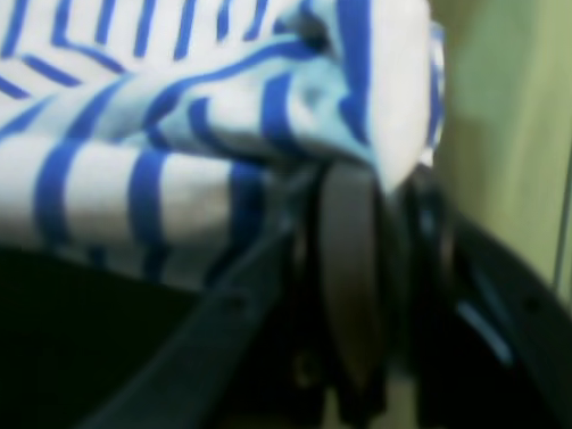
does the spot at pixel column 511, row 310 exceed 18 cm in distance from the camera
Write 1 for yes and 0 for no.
0
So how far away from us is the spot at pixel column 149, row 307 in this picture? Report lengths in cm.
24 cm.
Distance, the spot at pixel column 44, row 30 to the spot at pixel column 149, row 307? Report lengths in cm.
11 cm.
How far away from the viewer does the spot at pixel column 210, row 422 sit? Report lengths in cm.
7 cm.
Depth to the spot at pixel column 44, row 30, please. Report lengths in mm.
259 mm.
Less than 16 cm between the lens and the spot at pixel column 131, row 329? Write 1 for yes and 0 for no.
0
